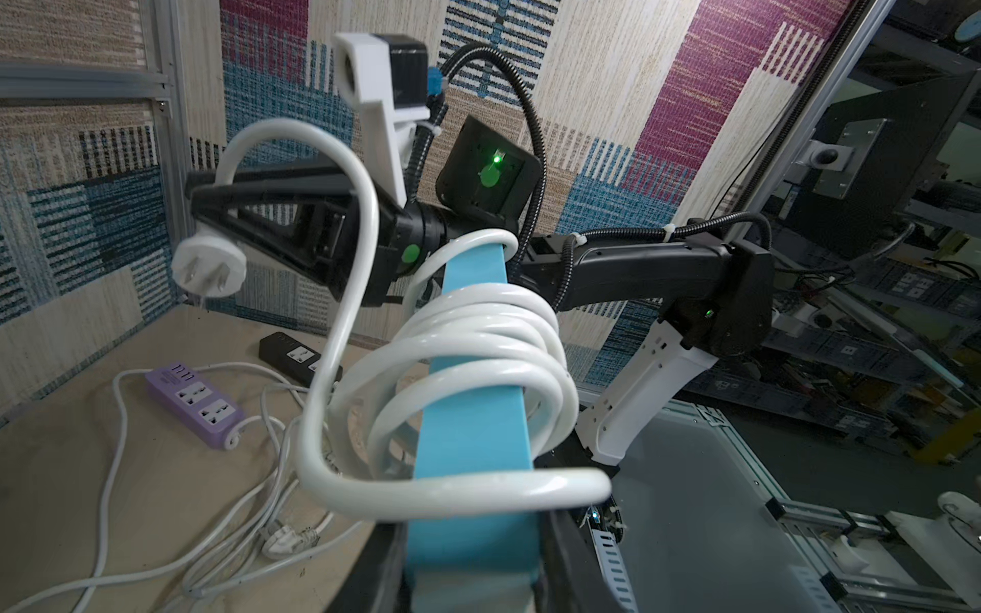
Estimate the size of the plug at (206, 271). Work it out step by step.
True size ~ 3.8 cm
Edges: (193, 294), (226, 237)
Size in the image = sqrt((226 - 193)**2 + (294 - 237)**2) = 66 px
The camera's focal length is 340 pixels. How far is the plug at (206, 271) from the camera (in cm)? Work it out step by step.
Distance from the camera = focal length * true size / size in the image = 340 * 3.8 / 66 = 19.6 cm
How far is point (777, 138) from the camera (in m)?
0.612
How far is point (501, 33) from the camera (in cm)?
52.9
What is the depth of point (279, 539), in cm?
39.5
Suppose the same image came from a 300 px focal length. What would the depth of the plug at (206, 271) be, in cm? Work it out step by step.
Distance from the camera = focal length * true size / size in the image = 300 * 3.8 / 66 = 17.3 cm
